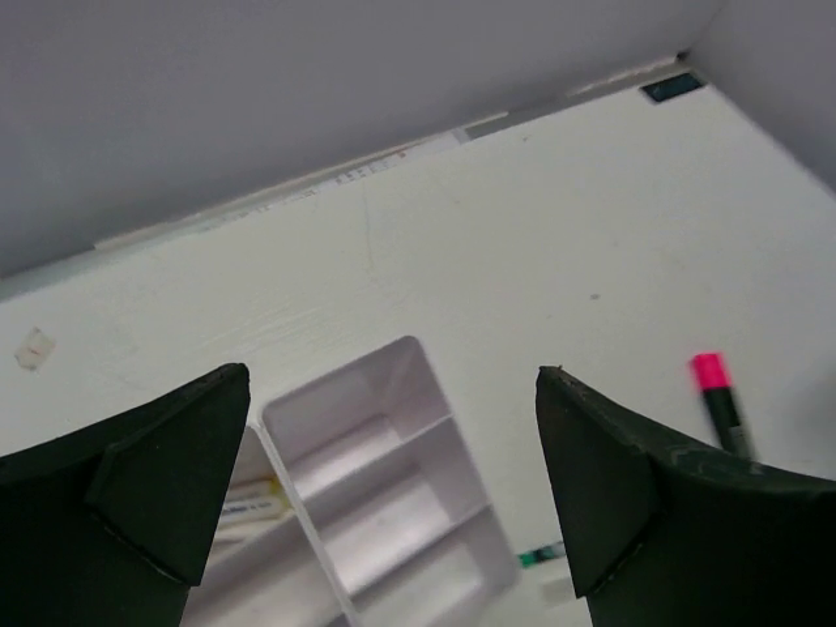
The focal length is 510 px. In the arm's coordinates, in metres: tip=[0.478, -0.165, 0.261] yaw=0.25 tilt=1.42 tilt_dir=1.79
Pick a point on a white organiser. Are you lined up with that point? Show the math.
White organiser: at (393, 541)
Where the gripper would land if it went straight down: (347, 493)
Error right in the picture ≈ 0.039 m
Error up in the picture ≈ -0.014 m
Picture right, in the arm's axes = (cos(yaw), sin(yaw)) = (cos(0.25), sin(0.25)) = (0.969, 0.247)
Picture up, in the arm's axes = (-sin(yaw), cos(yaw)) = (-0.247, 0.969)
Move = error right × picture right + error up × picture up = 0.039 × (0.969, 0.247) + (-0.014) × (-0.247, 0.969) = (0.041, -0.004) m
Target = tip + move = (0.478, -0.165) + (0.041, -0.004) = (0.519, -0.169) m
Distance to move = √(0.041² + (-0.004)²) = 0.041 m
Lined up (within 0.02 m)? 0.041 ≥ 0.02, so no
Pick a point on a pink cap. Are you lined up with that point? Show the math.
Pink cap: at (707, 365)
Where the gripper would land if it went straight down: (347, 493)
Error right in the picture ≈ 0.314 m
Error up in the picture ≈ 0.134 m
Picture right, in the arm's axes = (cos(yaw), sin(yaw)) = (cos(0.25), sin(0.25)) = (0.969, 0.247)
Picture up, in the arm's axes = (-sin(yaw), cos(yaw)) = (-0.247, 0.969)
Move = error right × picture right + error up × picture up = 0.314 × (0.969, 0.247) + 0.134 × (-0.247, 0.969) = (0.271, 0.207) m
Target = tip + move = (0.478, -0.165) + (0.271, 0.207) = (0.749, 0.042) m
Distance to move = √(0.271² + 0.207²) = 0.341 m
Lined up (within 0.02 m)? 0.341 ≥ 0.02, so no
